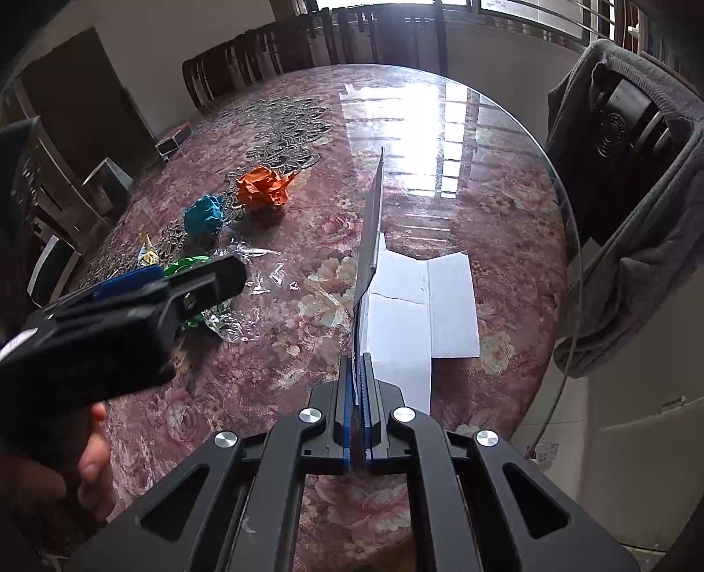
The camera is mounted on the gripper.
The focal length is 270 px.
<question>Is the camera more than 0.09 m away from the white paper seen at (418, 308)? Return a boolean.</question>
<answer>true</answer>
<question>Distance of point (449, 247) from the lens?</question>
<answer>approx. 0.207 m</answer>
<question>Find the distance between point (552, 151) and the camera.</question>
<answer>approx. 0.395 m</answer>
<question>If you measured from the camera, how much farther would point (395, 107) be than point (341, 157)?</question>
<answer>approx. 0.059 m</answer>
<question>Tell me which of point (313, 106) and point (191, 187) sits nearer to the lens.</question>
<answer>point (191, 187)</answer>
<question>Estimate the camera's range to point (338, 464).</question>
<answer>approx. 0.065 m</answer>
